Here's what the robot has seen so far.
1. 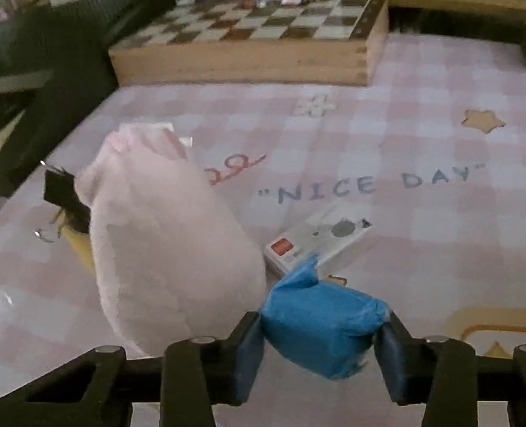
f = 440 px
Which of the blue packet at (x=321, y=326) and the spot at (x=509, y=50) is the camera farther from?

The spot at (x=509, y=50).

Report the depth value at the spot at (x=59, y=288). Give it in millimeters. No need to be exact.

Roughly 265 mm.

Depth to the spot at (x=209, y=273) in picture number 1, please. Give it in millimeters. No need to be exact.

Roughly 184 mm.

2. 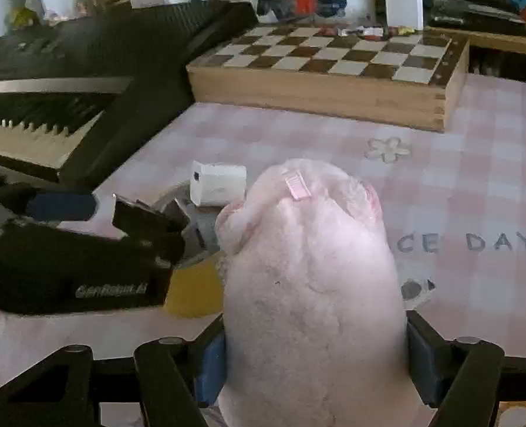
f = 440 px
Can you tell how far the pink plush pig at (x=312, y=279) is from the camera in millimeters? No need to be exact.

Roughly 109 mm.

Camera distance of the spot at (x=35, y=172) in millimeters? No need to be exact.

Roughly 471 mm.

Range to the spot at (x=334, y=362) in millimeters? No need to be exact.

Roughly 106 mm.

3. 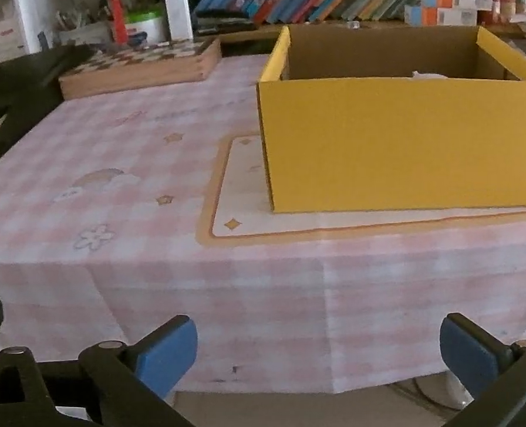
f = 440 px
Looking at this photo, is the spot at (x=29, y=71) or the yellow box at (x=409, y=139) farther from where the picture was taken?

The spot at (x=29, y=71).

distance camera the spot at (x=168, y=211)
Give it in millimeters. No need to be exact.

Roughly 402 mm.

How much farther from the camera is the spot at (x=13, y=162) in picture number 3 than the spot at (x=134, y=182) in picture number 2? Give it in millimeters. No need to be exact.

161 mm.

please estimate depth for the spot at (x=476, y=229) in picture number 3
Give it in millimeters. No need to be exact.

Roughly 326 mm.

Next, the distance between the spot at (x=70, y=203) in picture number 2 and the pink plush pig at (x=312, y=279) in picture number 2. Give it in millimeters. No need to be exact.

Roughly 182 mm.

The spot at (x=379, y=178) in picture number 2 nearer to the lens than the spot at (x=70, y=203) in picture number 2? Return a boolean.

False

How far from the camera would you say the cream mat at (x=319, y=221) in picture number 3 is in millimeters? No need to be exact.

Roughly 360 mm.

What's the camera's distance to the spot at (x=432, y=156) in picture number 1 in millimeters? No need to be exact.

Roughly 294 mm.

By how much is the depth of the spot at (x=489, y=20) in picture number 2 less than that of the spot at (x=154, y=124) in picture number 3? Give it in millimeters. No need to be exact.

153 mm.

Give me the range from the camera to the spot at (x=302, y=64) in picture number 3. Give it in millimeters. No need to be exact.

Roughly 500 mm.

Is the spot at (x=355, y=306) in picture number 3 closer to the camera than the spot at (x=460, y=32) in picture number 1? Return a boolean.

True

